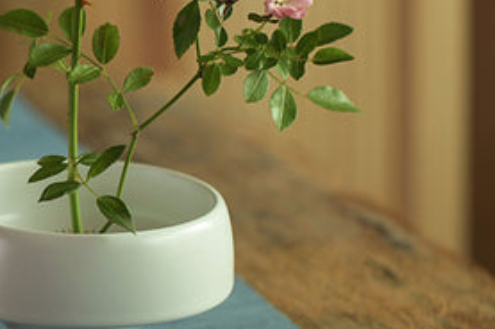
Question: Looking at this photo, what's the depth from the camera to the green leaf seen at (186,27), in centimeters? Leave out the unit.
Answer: 98.3

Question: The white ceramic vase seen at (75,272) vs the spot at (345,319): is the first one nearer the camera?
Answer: yep

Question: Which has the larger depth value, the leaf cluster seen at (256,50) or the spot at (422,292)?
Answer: spot at (422,292)

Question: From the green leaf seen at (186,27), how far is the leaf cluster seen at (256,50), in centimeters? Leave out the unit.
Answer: 3.6

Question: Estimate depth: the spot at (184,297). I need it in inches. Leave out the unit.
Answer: 38.7

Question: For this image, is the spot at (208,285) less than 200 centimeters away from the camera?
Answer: yep

